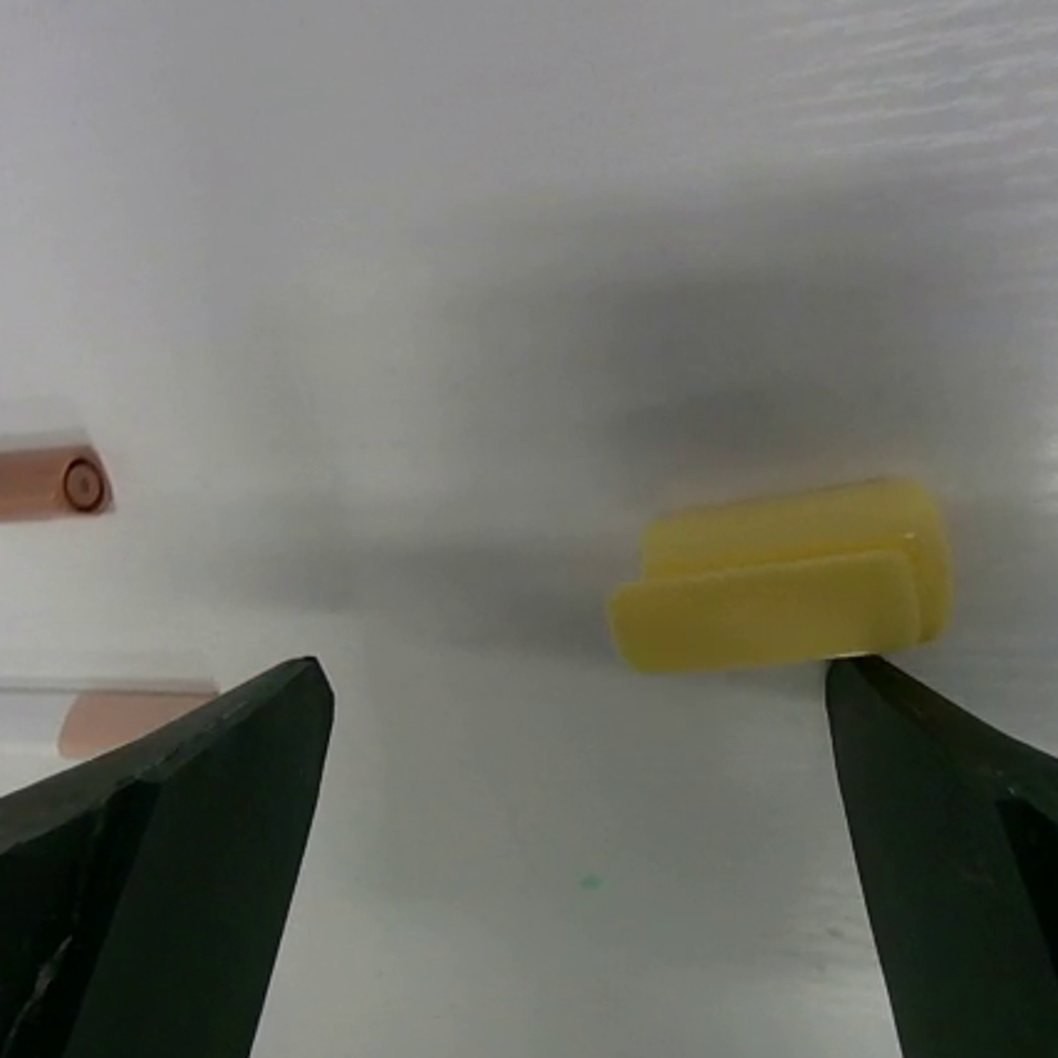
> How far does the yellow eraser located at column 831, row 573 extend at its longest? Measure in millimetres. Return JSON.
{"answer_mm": 47}
